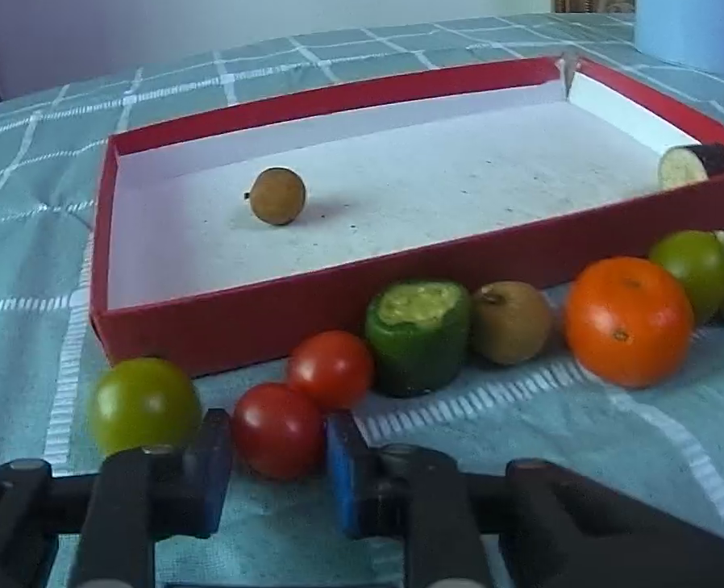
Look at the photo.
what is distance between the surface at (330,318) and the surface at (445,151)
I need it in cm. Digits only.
17.8
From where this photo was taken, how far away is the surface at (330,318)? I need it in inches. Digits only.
7.9
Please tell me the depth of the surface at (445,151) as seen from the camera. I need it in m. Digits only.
0.342
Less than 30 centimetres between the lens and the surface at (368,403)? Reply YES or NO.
YES.
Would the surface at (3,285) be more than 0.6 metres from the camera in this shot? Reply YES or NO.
NO.
